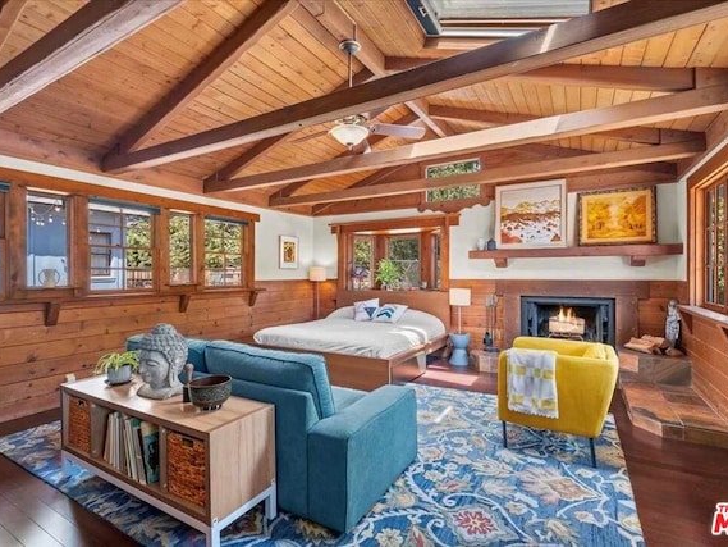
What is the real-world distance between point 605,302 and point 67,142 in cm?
641

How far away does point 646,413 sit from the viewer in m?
3.28

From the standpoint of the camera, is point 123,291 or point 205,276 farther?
point 205,276

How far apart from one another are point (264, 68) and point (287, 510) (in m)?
3.63

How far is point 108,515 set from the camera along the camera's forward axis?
2.18m

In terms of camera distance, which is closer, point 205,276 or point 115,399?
point 115,399

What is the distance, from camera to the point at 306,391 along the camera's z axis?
6.85 feet

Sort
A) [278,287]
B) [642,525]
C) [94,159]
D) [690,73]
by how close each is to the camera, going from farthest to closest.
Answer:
[278,287], [94,159], [690,73], [642,525]

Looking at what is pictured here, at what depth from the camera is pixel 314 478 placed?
203cm

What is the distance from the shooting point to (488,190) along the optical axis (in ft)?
18.3

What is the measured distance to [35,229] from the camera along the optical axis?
380 centimetres

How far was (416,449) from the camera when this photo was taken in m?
2.80

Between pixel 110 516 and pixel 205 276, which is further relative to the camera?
pixel 205 276

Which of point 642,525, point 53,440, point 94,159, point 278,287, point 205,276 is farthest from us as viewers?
point 278,287

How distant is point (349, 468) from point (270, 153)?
440 centimetres

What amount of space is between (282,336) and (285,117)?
105 inches

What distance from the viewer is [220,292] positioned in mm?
5425

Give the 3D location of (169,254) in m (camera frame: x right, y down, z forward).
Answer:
(-2.44, -0.24, 4.83)

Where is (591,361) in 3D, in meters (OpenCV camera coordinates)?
(1.55, 0.60, 2.61)

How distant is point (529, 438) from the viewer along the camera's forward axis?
3.11 metres

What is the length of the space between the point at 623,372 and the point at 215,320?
511 cm

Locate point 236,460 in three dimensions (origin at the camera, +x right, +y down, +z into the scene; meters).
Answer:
(-0.63, 0.92, 1.89)

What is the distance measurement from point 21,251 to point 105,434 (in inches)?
91.8
